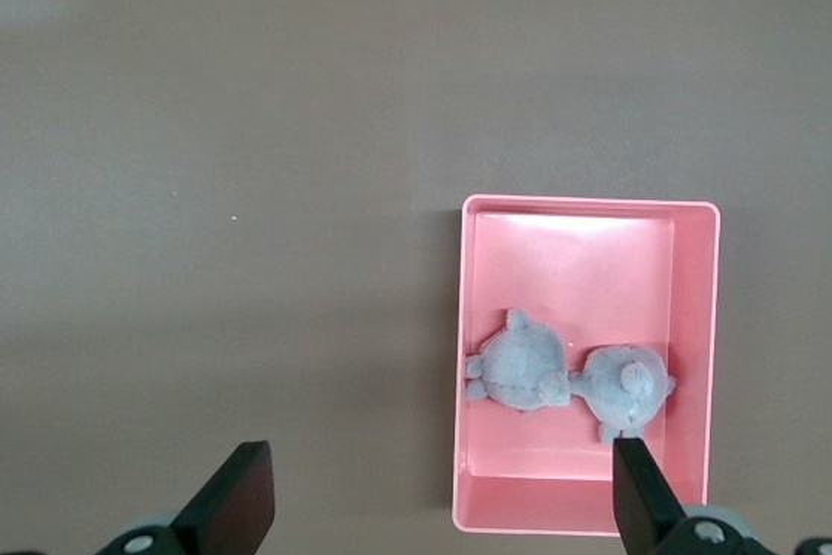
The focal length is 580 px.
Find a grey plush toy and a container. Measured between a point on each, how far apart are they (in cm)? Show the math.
Grey plush toy: at (518, 370), depth ≈ 57.6 cm
Container: at (604, 270), depth ≈ 63.6 cm
Offset across the image ≈ 13.8 cm
Depth offset = 63.6 − 57.6 = 6.0 cm
Total distance = √(offset across the image² + depth offset²) = √(13.8² + 6.0²) = 15.0 cm
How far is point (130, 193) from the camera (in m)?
0.64
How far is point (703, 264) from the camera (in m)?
0.56
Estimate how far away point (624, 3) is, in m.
0.63
